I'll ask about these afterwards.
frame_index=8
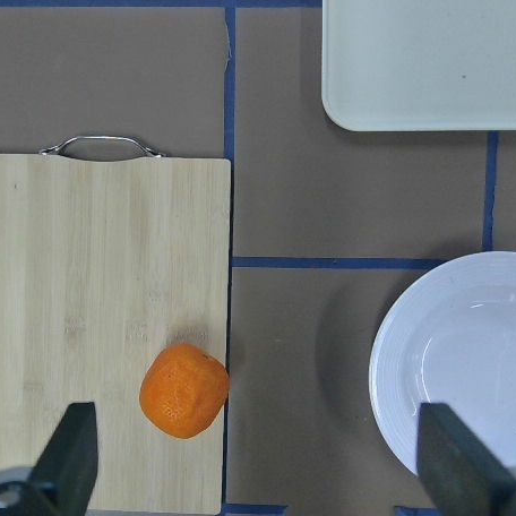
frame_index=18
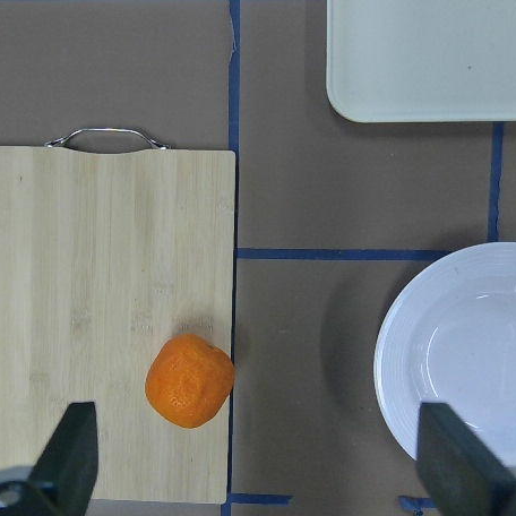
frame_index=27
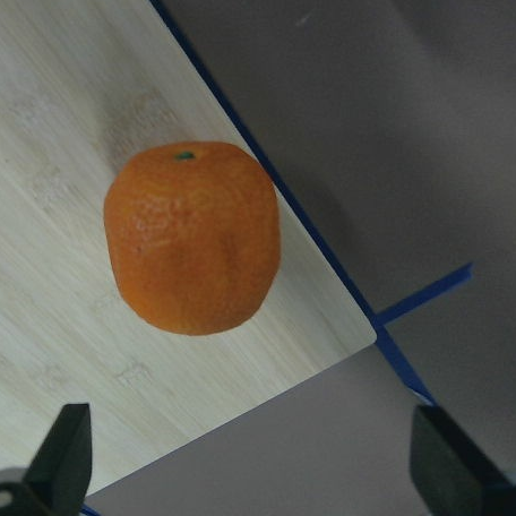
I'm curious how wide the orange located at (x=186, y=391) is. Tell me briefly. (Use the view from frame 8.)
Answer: About 2.7 inches.
